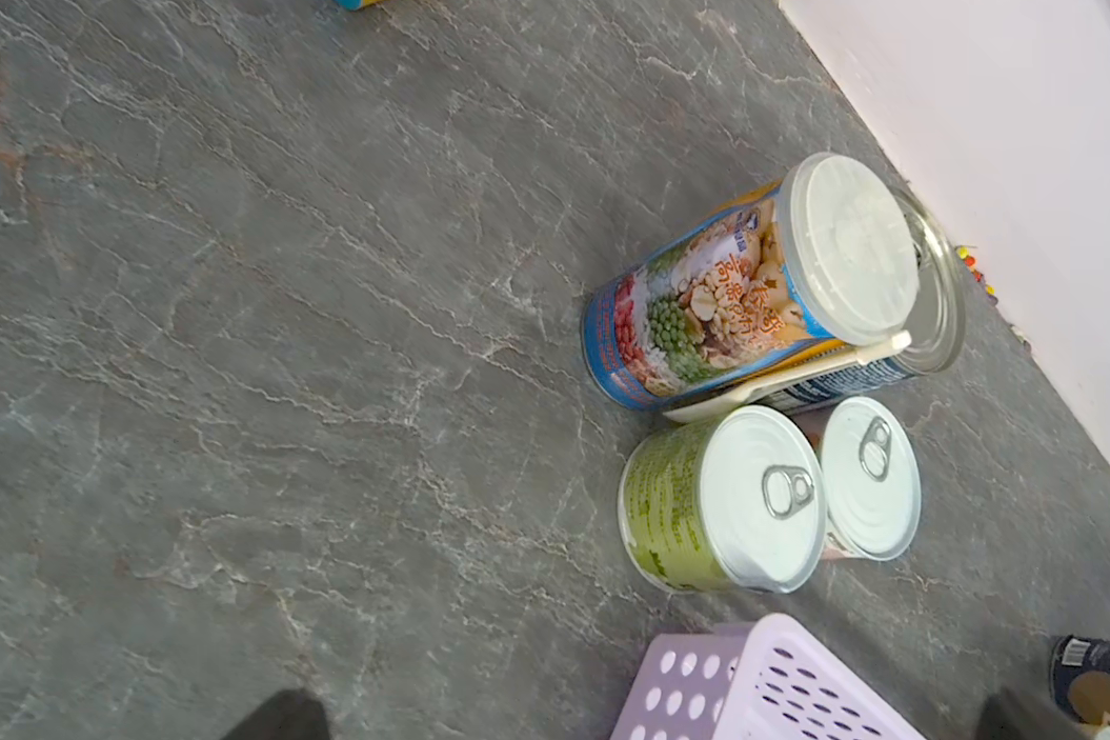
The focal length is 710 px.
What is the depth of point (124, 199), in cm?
24.9
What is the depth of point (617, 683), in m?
0.31
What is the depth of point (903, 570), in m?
0.44
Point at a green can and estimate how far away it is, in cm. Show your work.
Location: (720, 488)
Endpoints: (619, 496), (823, 500)
Size in pixels = sqrt((823 - 619)^2 + (500 - 496)^2) = 204 px
Physical size: about 9.3 cm
Distance from the camera = focal length * physical size / size in pixels = 710 * 9.3 / 204 = 32.4 cm
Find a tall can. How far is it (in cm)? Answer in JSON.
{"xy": [790, 278], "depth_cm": 24.2}
